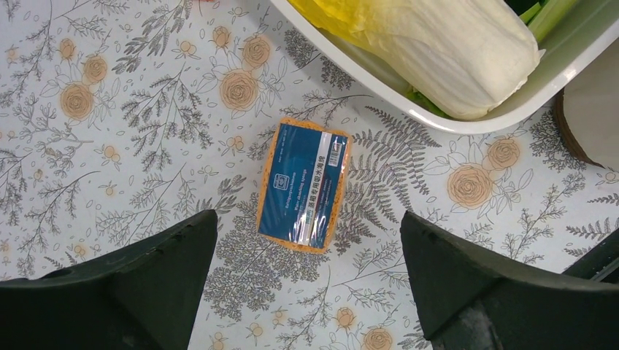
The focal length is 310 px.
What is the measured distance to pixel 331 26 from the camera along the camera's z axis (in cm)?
24.7

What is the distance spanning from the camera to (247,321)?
325mm

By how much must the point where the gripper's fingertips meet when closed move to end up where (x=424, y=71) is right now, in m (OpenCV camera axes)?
(0.080, -0.092, 0.065)

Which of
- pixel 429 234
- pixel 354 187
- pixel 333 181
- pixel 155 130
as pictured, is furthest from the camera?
pixel 155 130

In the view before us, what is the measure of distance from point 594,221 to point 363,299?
217 mm

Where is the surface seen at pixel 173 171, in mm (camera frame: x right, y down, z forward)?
(-143, -7, 325)

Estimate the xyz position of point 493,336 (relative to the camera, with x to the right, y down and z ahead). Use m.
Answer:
(0.043, 0.037, 0.073)

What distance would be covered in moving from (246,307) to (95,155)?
230 millimetres

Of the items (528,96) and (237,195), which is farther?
(237,195)

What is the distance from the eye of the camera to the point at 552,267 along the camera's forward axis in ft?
0.925

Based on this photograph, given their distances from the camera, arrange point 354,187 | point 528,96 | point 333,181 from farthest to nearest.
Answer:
point 354,187
point 333,181
point 528,96

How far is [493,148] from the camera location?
0.282 m

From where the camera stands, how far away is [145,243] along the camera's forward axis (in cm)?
10.1

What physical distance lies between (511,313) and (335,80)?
0.261 metres

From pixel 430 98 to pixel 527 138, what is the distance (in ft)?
0.382

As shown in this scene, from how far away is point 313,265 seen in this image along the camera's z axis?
1.022 ft

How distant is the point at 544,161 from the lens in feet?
0.908

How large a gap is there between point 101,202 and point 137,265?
1.027ft

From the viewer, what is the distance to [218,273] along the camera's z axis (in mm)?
326

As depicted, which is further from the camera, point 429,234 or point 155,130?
point 155,130

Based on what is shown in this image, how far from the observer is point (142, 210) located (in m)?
0.332

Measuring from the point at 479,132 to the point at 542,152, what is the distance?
0.383 feet

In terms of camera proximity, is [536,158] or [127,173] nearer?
[536,158]

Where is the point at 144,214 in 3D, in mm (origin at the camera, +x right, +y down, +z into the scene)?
(-178, 39, 332)

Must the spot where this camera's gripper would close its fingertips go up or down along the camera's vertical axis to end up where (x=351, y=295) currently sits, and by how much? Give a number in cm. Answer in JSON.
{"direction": "down", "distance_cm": 9.7}

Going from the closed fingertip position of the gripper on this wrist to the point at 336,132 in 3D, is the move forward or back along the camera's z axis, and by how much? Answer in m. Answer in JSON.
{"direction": "forward", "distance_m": 0.117}

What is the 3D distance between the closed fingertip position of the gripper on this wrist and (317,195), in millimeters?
122
